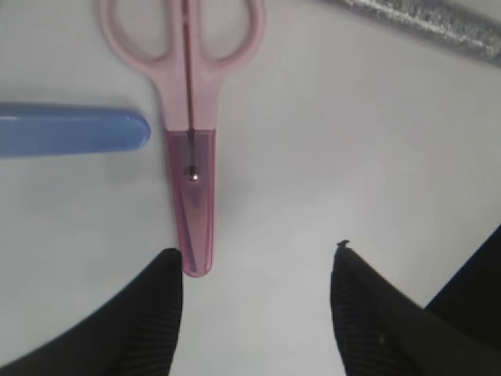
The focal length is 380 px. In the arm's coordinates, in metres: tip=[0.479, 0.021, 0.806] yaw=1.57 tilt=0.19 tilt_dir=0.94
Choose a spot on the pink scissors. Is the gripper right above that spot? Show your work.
Pink scissors: at (186, 77)
Going straight down, the gripper lands at: (239, 196)
Offset right in the picture ≈ -0.019 m
Offset up in the picture ≈ 0.051 m
Picture right, in the arm's axes = (cos(yaw), sin(yaw)) = (cos(1.57), sin(1.57)) = (0.001, 1.000)
Picture up, in the arm's axes = (-sin(yaw), cos(yaw)) = (-1.000, 0.001)
Move = offset right · picture right + offset up · picture up = -0.019 · (0.001, 1.000) + 0.051 · (-1.000, 0.001) = (-0.051, -0.019) m
Goal = tip + move = (0.479, 0.021) + (-0.051, -0.019) = (0.428, 0.002) m
Length of the move = √((-0.051)² + (-0.019)²) = 0.054 m
Lined up (within 0.02 m)? 0.054 ≥ 0.02, so no
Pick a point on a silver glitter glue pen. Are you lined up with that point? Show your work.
Silver glitter glue pen: at (456, 29)
Going straight down, the gripper lands at: (239, 196)
Offset right in the picture ≈ 0.085 m
Offset up in the picture ≈ 0.064 m
Picture right, in the arm's axes = (cos(yaw), sin(yaw)) = (cos(1.57), sin(1.57)) = (0.001, 1.000)
Picture up, in the arm's axes = (-sin(yaw), cos(yaw)) = (-1.000, 0.001)
Move = offset right · picture right + offset up · picture up = 0.085 · (0.001, 1.000) + 0.064 · (-1.000, 0.001) = (-0.064, 0.085) m
Goal = tip + move = (0.479, 0.021) + (-0.064, 0.085) = (0.415, 0.106) m
Length of the move = √((-0.064)² + 0.085²) = 0.106 m
Lined up (within 0.02 m)? 0.106 ≥ 0.02, so no
